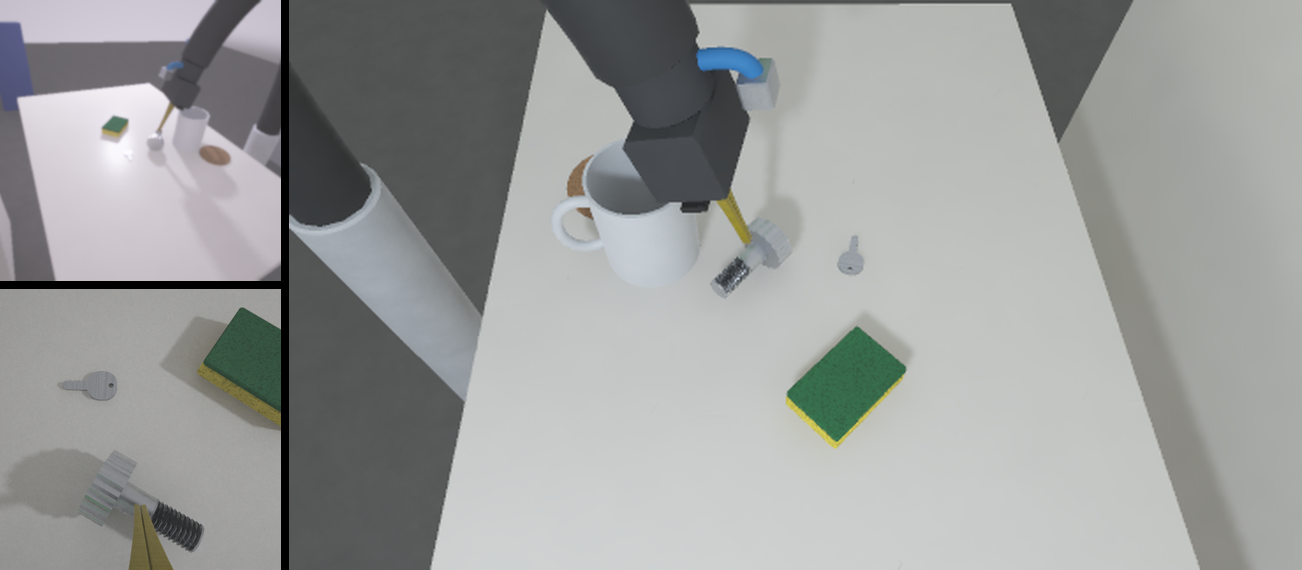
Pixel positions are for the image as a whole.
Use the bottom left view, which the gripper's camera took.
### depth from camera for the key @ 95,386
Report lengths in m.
0.215 metres

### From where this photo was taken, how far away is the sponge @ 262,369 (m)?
0.207 metres

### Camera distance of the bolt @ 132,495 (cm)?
17.0 centimetres

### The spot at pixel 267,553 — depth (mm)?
201 millimetres

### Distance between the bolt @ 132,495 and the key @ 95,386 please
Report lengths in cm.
9.5 centimetres

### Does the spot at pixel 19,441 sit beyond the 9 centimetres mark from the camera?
yes

